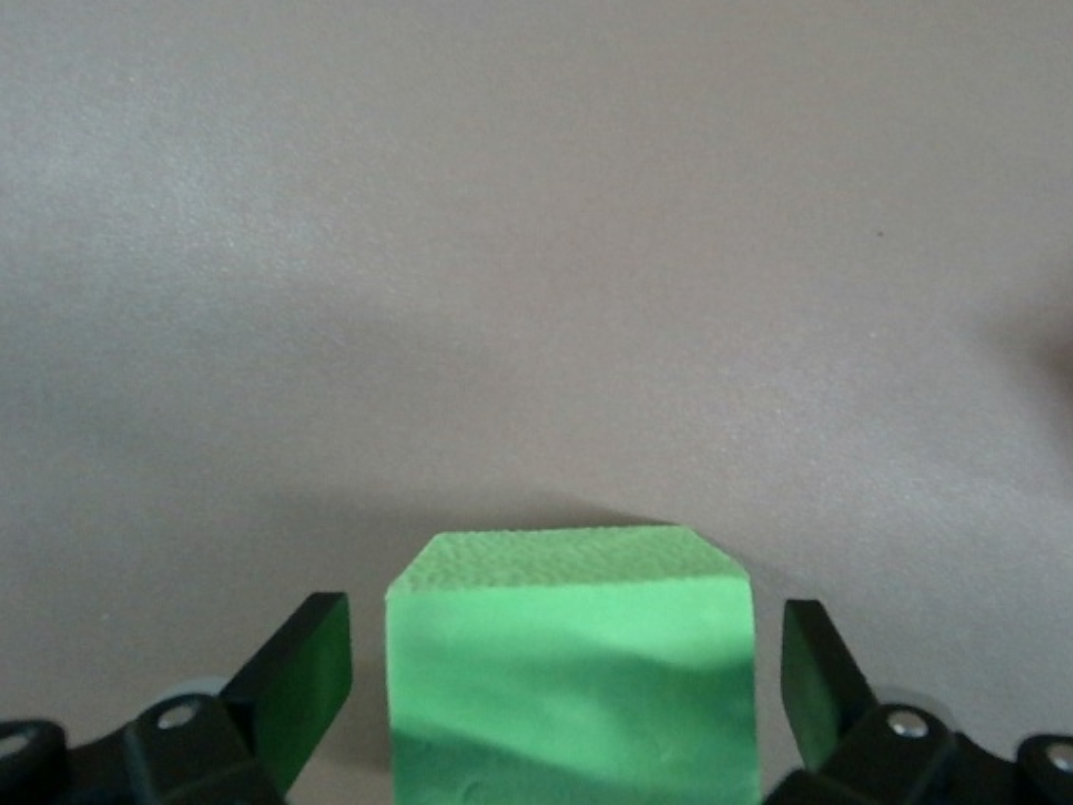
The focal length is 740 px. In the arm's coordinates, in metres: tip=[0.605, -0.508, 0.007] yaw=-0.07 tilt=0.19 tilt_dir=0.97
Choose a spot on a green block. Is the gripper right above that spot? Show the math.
Green block: pixel (572, 663)
Where the gripper would land: (567, 635)
Gap right in the image ~ -0.001 m
Gap up in the image ~ 0.010 m (as if seen from straight overhead; perspective puts the point's pixel below the landing spot)
Image right, in the arm's axes = (cos(yaw), sin(yaw)) = (cos(-0.07), sin(-0.07)) = (0.998, -0.070)
Image up, in the arm's axes = (-sin(yaw), cos(yaw)) = (0.070, 0.998)
Move = gap right * image right + gap up * image up = -0.001 * (0.998, -0.070) + 0.010 * (0.070, 0.998) = (0.000, 0.010) m
New position = tip + move = (0.605, -0.508) + (0.000, 0.010) = (0.605, -0.498) m
Distance to move = sqrt(0.000**2 + 0.010**2) = 0.010 m
Lined up (within 0.02 m)? 0.010 < 0.02, so yes
